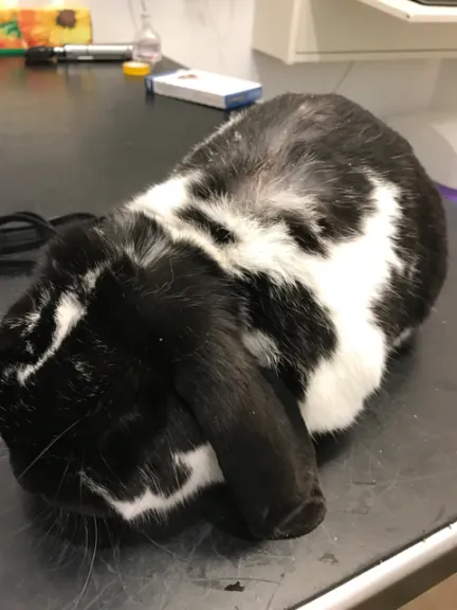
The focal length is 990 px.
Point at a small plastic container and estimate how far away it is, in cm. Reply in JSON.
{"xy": [147, 43], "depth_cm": 122.2}
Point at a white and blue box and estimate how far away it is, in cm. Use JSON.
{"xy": [204, 88], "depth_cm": 106.0}
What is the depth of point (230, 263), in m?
0.538
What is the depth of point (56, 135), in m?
0.970
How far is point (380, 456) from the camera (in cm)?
59.2
